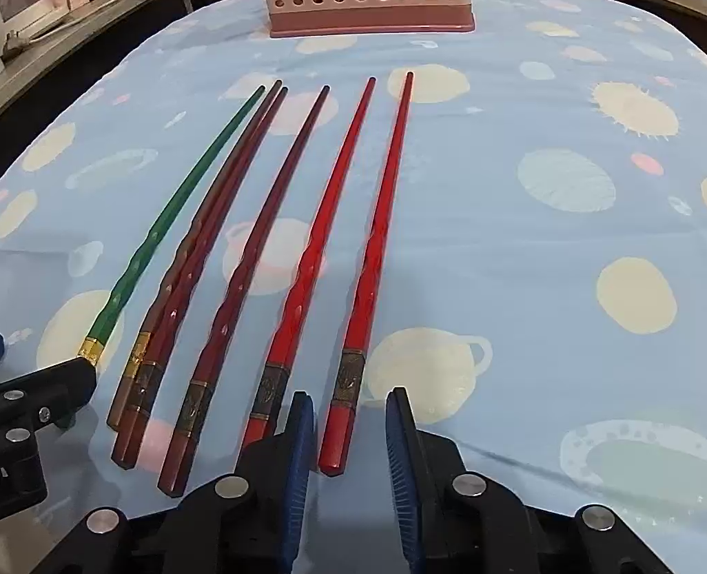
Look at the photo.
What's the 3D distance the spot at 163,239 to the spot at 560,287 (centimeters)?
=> I'd say 17.6 centimeters.
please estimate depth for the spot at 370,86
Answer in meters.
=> It's roughly 0.249 meters from the lens.
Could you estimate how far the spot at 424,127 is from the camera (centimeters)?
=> It's roughly 21.6 centimeters from the lens.
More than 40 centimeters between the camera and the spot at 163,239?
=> no
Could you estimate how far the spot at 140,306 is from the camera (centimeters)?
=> Maybe 16.8 centimeters.
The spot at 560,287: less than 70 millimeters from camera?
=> no
